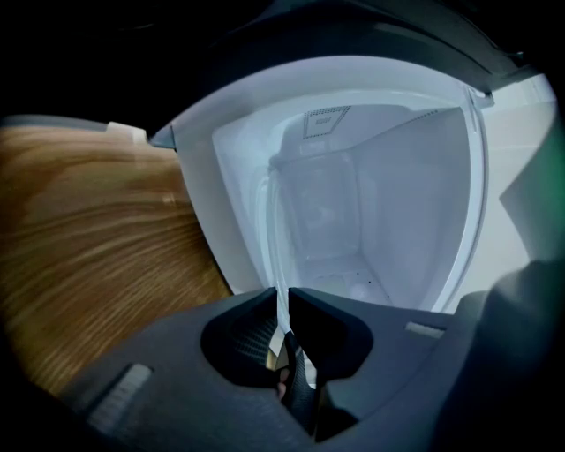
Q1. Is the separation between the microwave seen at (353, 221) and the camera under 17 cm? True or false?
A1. False.

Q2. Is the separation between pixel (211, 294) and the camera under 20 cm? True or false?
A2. True.

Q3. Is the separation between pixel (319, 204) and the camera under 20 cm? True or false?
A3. False.

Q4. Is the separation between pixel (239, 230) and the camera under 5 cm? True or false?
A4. False.

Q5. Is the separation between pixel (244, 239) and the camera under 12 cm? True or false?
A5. True.

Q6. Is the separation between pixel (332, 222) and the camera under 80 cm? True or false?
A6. True.

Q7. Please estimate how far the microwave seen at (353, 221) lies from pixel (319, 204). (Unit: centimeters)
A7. A string stretched from the microwave seen at (353, 221) to pixel (319, 204) would measure 10 cm.

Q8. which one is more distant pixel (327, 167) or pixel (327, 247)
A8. Measured from the camera, the farther of pixel (327, 167) and pixel (327, 247) is pixel (327, 247).

